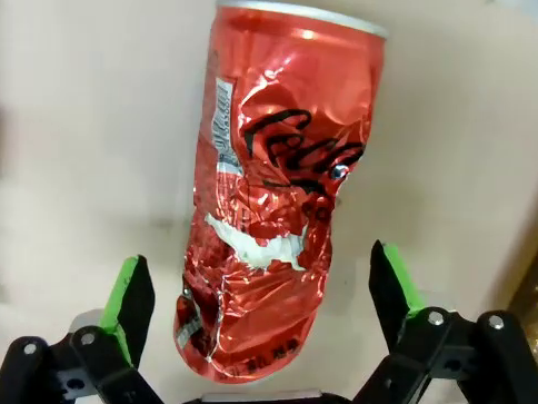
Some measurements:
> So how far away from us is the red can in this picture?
4.2 inches
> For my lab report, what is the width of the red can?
1.6 inches
